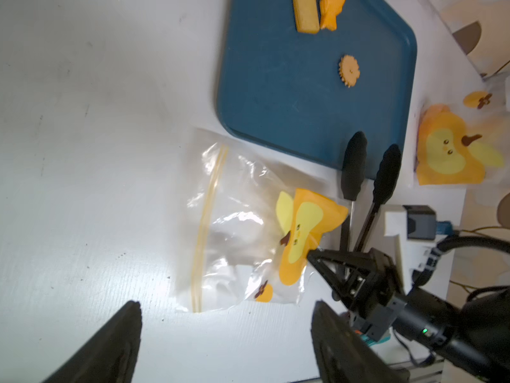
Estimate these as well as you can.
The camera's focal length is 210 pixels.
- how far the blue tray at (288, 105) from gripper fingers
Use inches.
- 10.0 inches
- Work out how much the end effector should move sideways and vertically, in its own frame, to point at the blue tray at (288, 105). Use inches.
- right: 3.2 inches and up: 2.1 inches
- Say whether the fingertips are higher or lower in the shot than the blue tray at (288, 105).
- lower
